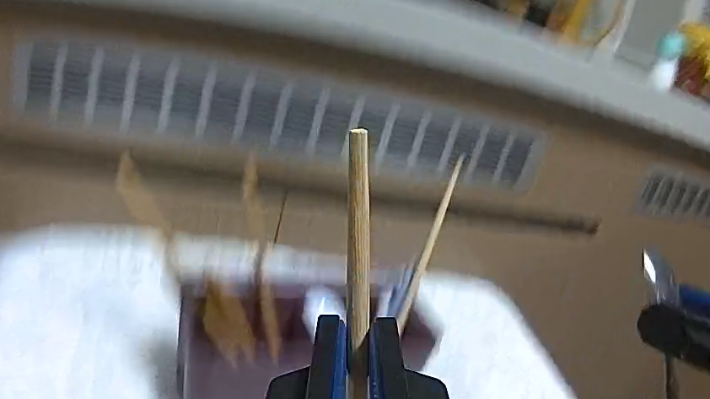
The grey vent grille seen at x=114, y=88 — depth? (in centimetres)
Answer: 45.3 cm
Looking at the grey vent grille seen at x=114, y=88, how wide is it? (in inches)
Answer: 3.1 in
